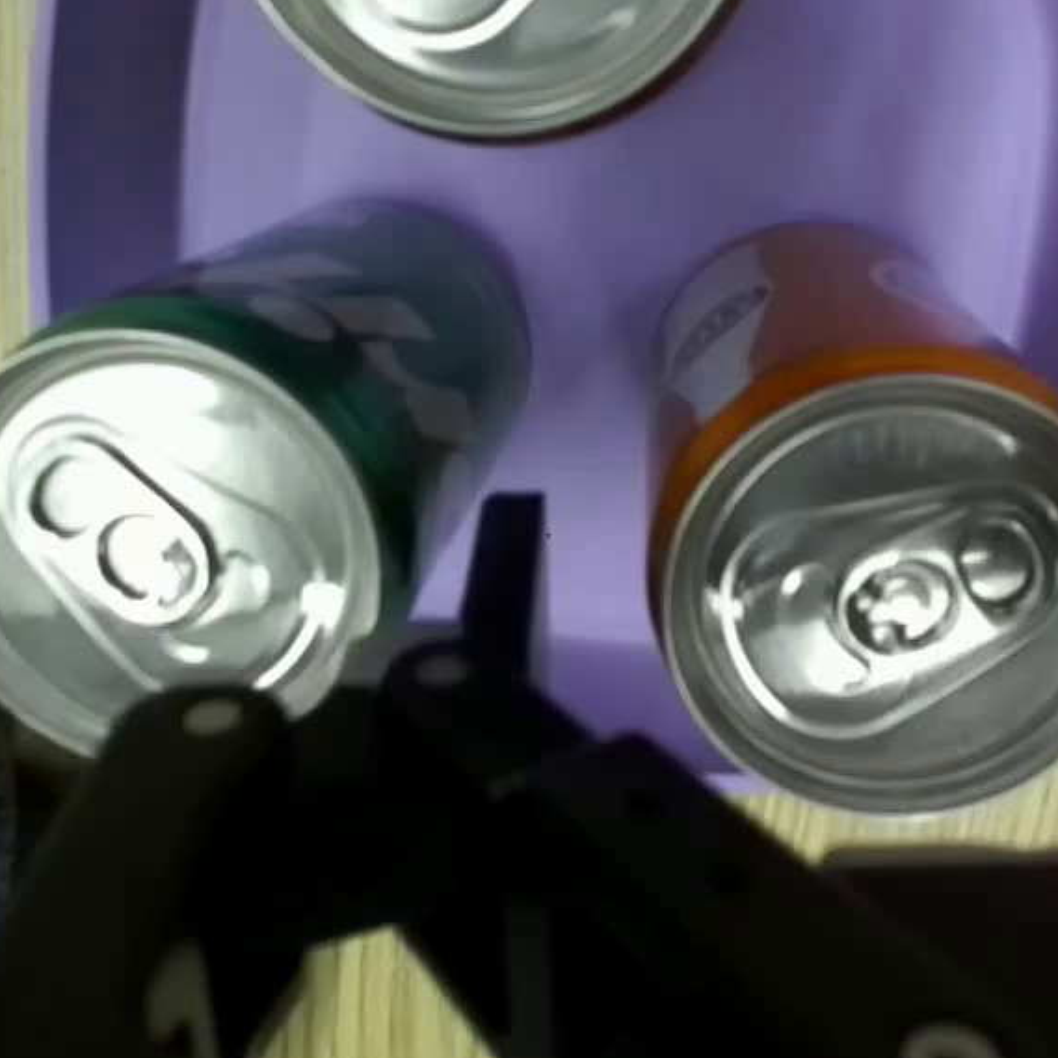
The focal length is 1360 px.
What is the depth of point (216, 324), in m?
0.147
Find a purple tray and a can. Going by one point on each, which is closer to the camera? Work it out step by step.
Purple tray: pixel (936, 93), depth ≈ 23.6 cm
Can: pixel (893, 525), depth ≈ 14.5 cm
Depths: 14.5 < 23.6
Closer to the camera: can
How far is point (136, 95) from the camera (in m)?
0.231
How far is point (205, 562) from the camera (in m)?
0.145
